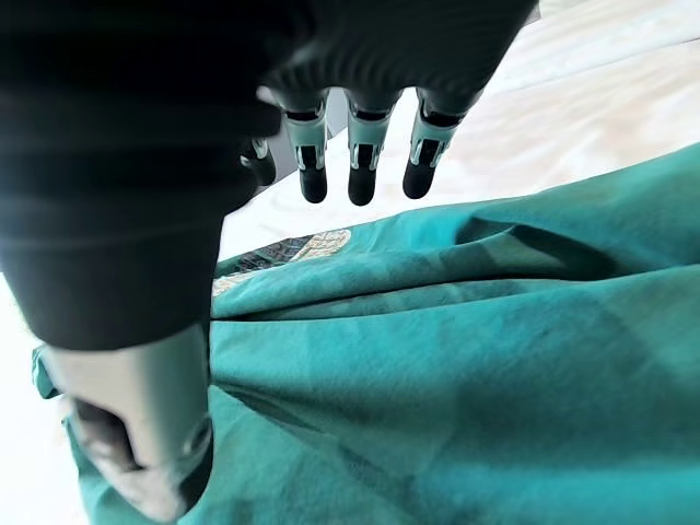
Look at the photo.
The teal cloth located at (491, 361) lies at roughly 12 centimetres from the camera.
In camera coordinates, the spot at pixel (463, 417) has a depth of 12 centimetres.
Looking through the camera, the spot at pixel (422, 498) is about 11 centimetres away.
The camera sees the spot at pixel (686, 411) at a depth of 9 centimetres.
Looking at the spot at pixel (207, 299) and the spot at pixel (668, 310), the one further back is the spot at pixel (668, 310).
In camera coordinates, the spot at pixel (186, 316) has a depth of 7 centimetres.
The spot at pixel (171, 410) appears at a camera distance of 7 centimetres.
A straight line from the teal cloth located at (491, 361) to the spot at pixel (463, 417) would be 2 centimetres long.
